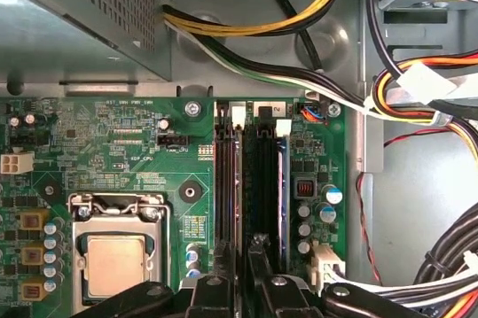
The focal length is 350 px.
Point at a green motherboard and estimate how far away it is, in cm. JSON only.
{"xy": [25, 164], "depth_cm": 18.0}
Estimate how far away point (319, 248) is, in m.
0.17
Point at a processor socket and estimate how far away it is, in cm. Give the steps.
Position in the image: (121, 236)
Opposite edges: (72, 253), (170, 248)
Size in pixels = √((170 - 72)² + (253 - 248)²) = 98 px
Physical size ≈ 5.0 cm
Distance from the camera = focal length · physical size / size in pixels = 350 · 5.0 / 98 = 17.9 cm
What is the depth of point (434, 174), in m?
0.19
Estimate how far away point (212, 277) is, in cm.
11.0
